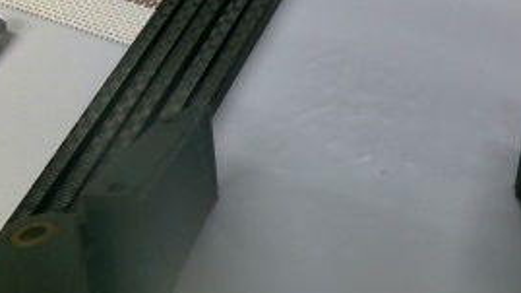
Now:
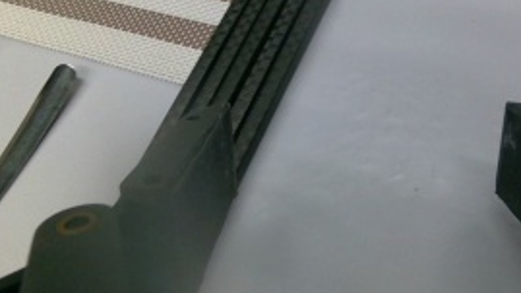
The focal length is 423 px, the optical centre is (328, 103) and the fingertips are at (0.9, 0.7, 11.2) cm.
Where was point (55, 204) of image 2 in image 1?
out of view
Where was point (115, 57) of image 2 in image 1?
[54, 10]
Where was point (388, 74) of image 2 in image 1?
[361, 48]
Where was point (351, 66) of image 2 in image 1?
[321, 37]
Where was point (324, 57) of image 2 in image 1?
[292, 25]
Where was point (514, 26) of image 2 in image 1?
[498, 13]
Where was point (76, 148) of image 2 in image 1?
[2, 109]
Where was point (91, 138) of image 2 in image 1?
[21, 99]
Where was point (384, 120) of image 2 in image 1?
[355, 97]
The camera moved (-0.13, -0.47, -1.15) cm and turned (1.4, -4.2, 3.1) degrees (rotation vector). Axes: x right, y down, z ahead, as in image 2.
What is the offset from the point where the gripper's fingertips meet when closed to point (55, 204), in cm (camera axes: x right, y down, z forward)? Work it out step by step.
Same point in image 1: out of view, so can't triangulate
Estimated depth ≈ 12.3 cm
Right of the camera = (x - centre x) · depth / focal length = (55 - 328) · 12.3 / 423 = -7.9 cm
Down from the camera = (y - centre y) · depth / focal length = (204 - 103) · 12.3 / 423 = 2.9 cm
From the fingertips = (right, down, depth) - fingertips = (-7.9, 2.9, 12.3) - (0.9, 0.7, 11.2) = (-8.8, 2.2, 1.1) cm
Between the fingers? no
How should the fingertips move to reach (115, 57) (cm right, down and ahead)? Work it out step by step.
Same point in image 1: (54, 10)
Lens distortion: small
Without the rotation = (54, 10) rotated by (-1.4, 4.2, -3.1) degrees = (93, 38)
Disparity in x = 93 - 115 = -22 px
Pixels from centre = 93 - 328 = -235 px
Depth = (focal length · move right - pixels from centre · move ahead) / disparity = (423 · (-0.13) - (-235) · (-1.15)) / (-22) = (-54.99 - 270.25) / (-22) = -325.24 / (-22) = 14.8 cm
Right of the camera = (x - centre x) · depth / focal length = (115 - 328) · 14.8 / 423 = -7.5 cm
Down from the camera = (y - centre y) · depth / focal length = (57 - 103) · 14.8 / 423 = -1.6 cm
From the fingertips = (right, down, depth) - fingertips = (-7.5, -1.6, 14.8) - (0.9, 0.7, 11.2) = (-8.4, -2.3, 3.6) cm
Between the fingers? no
